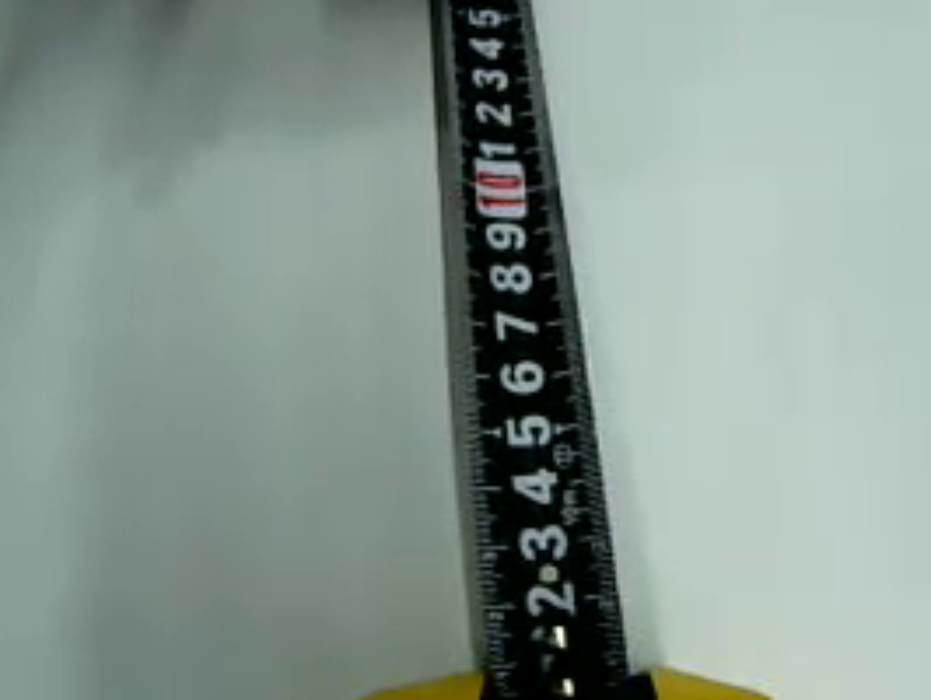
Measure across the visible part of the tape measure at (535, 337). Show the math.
Real size ≈ 2.2 cm
Endpoints: (452, 349), (580, 332)
Size in the image = sqrt((580 - 452)^2 + (349 - 332)^2) = 129 px
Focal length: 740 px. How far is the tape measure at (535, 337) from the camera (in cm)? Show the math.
Distance from the camera = focal length * real size / size in the image = 740 * 2.2 / 129 = 12.6 cm
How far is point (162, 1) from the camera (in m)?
0.19
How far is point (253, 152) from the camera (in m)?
0.17
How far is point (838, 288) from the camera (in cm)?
15.0
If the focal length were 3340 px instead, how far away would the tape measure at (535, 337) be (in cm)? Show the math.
Distance from the camera = focal length * real size / size in the image = 3340 * 2.2 / 129 = 57.0 cm
